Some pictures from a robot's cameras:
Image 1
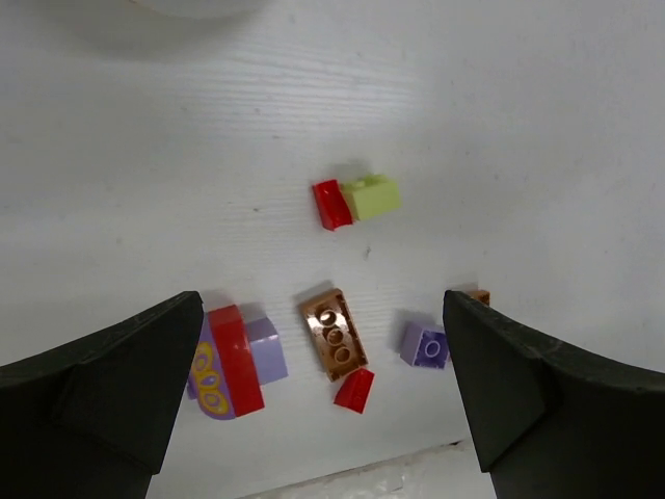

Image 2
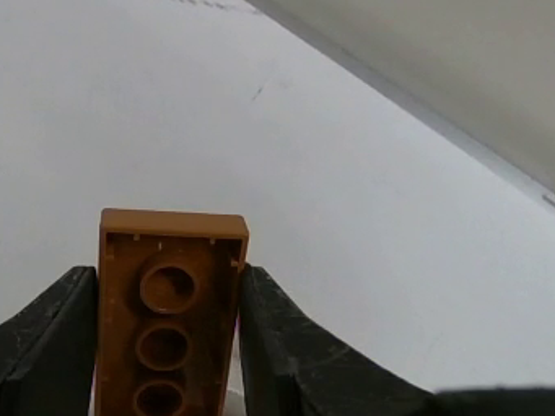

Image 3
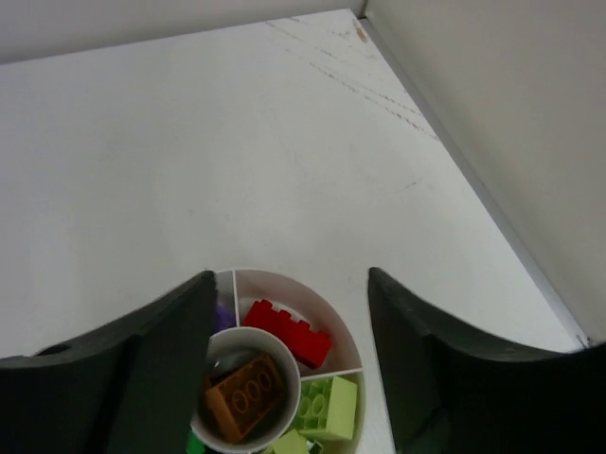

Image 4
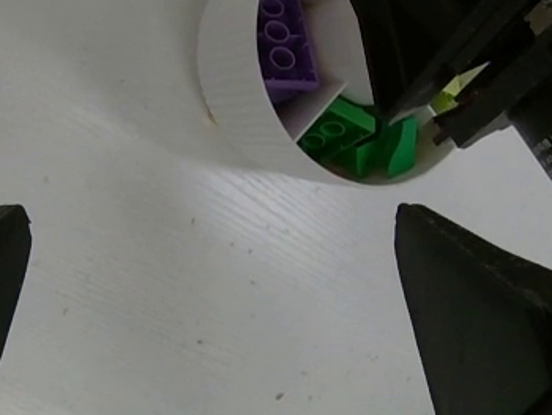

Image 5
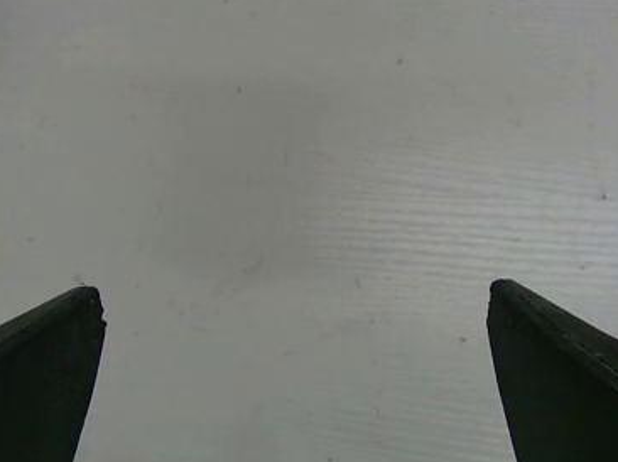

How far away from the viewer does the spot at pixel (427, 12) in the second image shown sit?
459 mm
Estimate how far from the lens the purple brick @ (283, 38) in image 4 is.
309 mm
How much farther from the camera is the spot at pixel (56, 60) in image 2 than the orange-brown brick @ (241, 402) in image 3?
223 mm
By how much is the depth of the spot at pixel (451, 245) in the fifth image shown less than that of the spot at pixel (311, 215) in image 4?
84 mm
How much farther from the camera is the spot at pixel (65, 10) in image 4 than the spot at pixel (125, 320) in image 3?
226 mm
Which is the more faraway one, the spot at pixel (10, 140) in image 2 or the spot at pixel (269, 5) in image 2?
the spot at pixel (269, 5) in image 2
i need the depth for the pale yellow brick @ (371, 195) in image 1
263 mm
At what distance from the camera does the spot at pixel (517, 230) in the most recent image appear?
326 mm
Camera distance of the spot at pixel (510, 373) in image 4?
94 mm
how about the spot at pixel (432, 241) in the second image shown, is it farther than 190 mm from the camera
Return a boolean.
true
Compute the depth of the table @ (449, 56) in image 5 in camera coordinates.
348 mm
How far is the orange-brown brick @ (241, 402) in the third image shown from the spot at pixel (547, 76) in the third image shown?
376 mm
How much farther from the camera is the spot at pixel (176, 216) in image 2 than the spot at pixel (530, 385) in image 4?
51 mm
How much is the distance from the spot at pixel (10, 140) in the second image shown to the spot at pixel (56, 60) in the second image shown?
73 mm
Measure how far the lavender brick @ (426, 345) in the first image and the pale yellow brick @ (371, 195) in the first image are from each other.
127 mm
